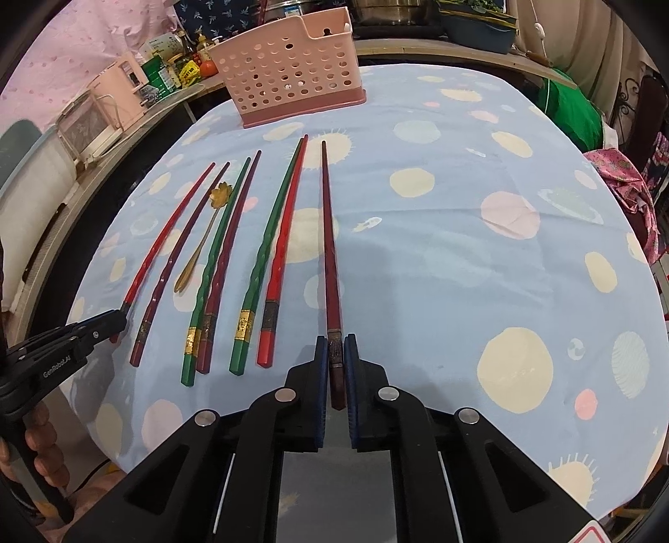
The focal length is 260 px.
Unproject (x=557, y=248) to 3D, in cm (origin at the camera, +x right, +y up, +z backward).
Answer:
(15.3, 2.2, -12.9)

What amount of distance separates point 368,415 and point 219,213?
0.713 feet

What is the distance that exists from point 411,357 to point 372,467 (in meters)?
0.059

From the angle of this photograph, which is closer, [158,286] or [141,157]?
[158,286]

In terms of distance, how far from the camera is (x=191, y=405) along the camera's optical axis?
131 mm

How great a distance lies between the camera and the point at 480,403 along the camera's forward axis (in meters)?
0.103

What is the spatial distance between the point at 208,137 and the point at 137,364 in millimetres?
365

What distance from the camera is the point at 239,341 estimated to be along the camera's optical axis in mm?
142

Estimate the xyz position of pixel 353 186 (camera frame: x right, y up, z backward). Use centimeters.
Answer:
(1.4, 7.4, -19.4)

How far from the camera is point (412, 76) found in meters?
0.329

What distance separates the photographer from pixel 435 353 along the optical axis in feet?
0.398

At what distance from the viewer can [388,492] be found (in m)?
0.090

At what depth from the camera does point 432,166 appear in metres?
0.188

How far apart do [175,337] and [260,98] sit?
316mm

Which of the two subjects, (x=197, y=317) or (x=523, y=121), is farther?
(x=523, y=121)

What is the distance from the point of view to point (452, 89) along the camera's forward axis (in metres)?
0.281

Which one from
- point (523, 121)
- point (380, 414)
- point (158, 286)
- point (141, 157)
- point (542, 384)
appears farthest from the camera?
point (141, 157)

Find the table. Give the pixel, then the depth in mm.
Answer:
(432, 292), 138 mm
